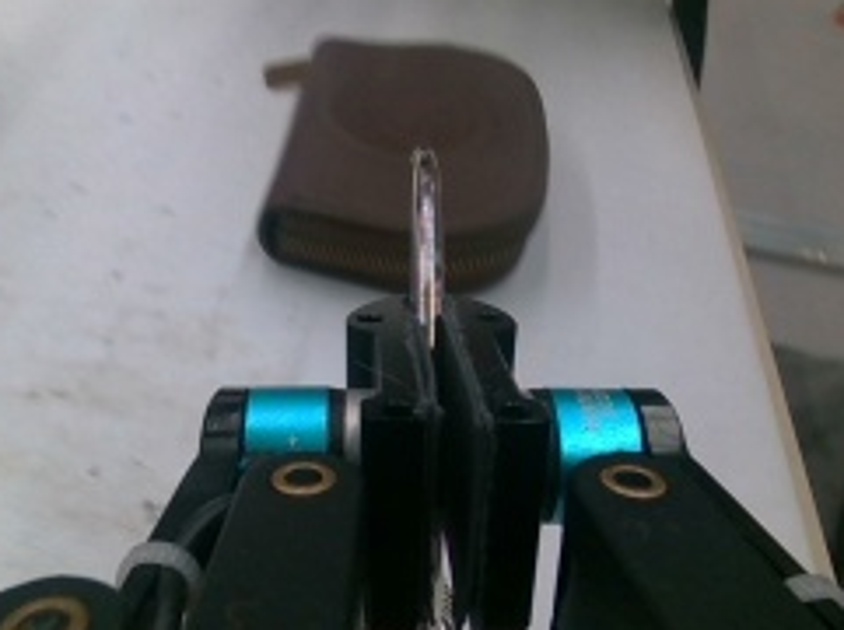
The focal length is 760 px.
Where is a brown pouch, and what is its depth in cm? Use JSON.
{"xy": [397, 99], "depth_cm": 25.5}
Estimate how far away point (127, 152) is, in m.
0.27
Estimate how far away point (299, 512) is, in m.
0.07
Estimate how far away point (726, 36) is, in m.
1.70
